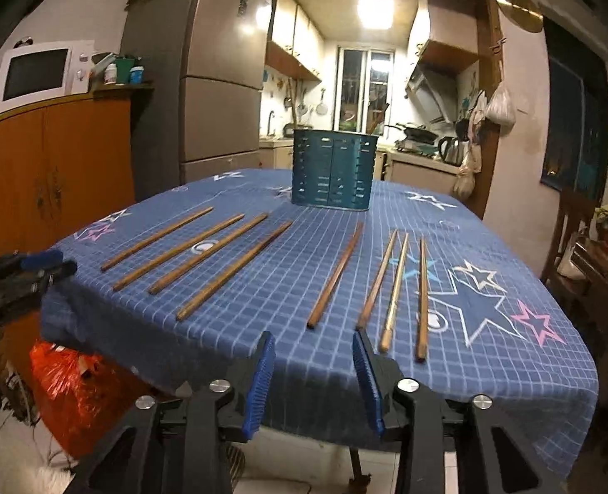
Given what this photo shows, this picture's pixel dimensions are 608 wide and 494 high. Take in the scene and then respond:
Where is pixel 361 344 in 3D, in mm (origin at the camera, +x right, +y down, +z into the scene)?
(24, 40, 99)

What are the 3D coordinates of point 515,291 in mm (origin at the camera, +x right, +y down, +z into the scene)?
(253, 47, 227)

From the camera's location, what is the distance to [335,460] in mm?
595

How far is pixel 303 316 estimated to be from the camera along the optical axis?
188 millimetres

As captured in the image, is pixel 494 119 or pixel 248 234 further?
pixel 494 119

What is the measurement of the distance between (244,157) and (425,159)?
1.111m

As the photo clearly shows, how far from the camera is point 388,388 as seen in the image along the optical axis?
72mm

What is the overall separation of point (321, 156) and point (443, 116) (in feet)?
6.701

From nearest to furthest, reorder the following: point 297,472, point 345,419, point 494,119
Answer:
point 345,419, point 297,472, point 494,119

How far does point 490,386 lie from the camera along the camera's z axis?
0.117 m

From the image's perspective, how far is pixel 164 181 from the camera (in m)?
0.944

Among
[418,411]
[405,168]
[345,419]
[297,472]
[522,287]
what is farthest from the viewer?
[405,168]

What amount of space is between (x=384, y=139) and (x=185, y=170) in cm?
304.0

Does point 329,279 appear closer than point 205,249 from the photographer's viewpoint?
Yes

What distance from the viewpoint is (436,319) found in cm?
18.7

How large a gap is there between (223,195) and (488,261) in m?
0.511

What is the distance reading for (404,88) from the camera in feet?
9.115

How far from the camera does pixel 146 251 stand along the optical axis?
282 mm

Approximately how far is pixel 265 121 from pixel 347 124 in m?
1.312

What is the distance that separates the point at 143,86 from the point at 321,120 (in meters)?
2.871

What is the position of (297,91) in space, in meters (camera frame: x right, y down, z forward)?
(-0.109, -2.151, 3.094)

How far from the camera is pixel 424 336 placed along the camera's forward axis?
161 mm

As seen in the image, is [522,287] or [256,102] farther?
[256,102]
